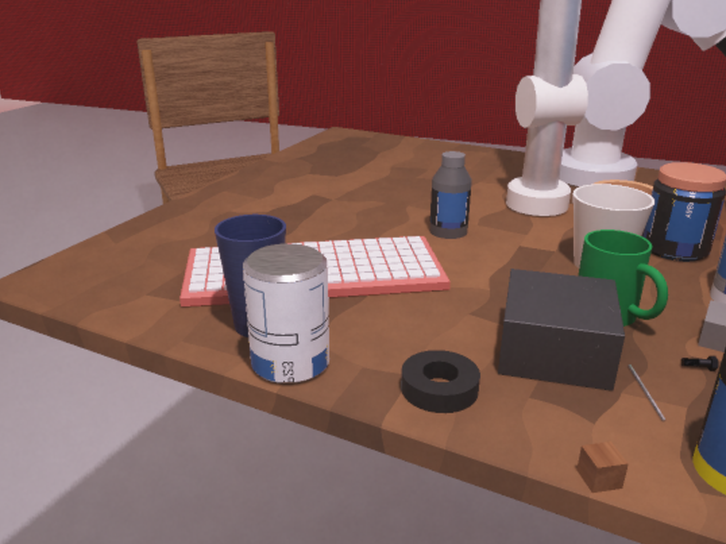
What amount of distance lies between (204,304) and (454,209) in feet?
1.150

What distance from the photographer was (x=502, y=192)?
106.7 cm

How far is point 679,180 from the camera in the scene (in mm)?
802

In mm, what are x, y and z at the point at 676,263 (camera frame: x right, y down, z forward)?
(389, -10, 834)

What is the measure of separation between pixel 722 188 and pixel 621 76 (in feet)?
0.925

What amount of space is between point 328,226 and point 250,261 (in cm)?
36.7

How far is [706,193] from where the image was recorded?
0.798 meters

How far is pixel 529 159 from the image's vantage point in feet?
3.158

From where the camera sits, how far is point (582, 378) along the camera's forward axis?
0.599m

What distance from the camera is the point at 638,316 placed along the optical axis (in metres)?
0.678

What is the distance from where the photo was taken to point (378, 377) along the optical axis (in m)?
0.614

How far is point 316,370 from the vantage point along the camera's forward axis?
60.6cm

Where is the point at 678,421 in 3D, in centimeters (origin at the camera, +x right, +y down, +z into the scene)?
(26.3, 12.5, 56.0)

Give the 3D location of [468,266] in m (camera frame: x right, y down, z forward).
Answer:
(0.130, -0.006, 0.824)

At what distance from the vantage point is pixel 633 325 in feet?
2.293
